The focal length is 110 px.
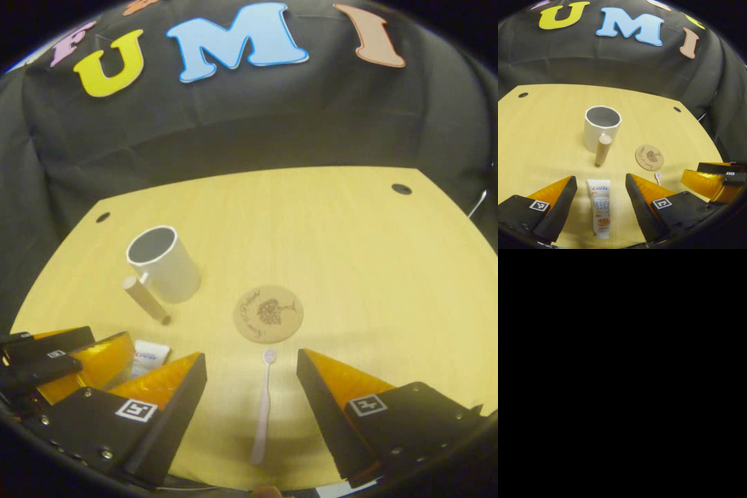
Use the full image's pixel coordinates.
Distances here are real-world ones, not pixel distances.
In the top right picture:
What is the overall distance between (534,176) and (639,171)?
0.788ft

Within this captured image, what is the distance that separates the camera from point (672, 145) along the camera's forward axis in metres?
0.36

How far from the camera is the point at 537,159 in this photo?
0.18 m

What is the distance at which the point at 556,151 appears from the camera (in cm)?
21.7

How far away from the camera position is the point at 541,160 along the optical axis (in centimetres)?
18.3

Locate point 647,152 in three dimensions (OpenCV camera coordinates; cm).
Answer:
(7.1, 8.7, 29.4)

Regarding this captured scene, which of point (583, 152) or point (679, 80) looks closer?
point (583, 152)

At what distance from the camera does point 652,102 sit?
0.59m

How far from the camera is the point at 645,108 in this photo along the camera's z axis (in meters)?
0.50

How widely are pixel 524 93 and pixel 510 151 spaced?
38.2 centimetres

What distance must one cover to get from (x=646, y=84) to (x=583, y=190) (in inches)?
27.48

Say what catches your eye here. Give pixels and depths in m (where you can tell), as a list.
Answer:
- pale wooden desktop (524, 145): 0.191 m
- white toothpaste tube (600, 206)

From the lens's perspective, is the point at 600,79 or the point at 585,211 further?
the point at 600,79

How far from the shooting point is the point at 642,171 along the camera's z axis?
248 mm

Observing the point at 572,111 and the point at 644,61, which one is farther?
the point at 644,61

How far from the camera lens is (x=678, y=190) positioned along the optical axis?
21.9cm

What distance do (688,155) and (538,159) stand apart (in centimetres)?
46.5

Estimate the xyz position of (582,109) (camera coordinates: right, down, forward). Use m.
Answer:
(-0.140, -0.063, 0.368)
